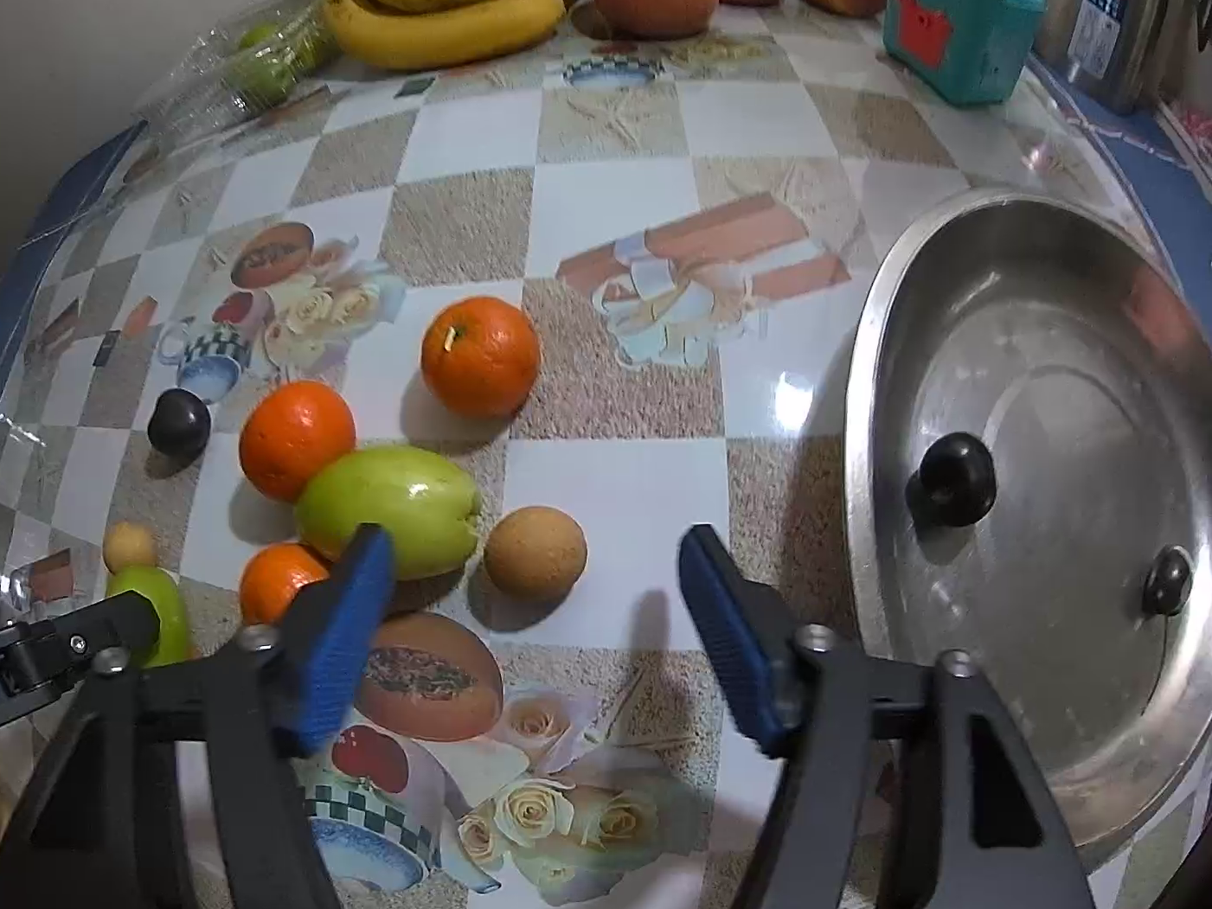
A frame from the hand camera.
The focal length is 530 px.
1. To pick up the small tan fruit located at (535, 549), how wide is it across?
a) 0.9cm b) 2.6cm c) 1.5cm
b) 2.6cm
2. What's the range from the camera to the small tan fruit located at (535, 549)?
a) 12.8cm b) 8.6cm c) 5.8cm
a) 12.8cm
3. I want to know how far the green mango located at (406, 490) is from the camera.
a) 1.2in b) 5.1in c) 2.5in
b) 5.1in
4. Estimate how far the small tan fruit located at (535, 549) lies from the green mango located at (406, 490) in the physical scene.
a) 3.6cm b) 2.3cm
a) 3.6cm
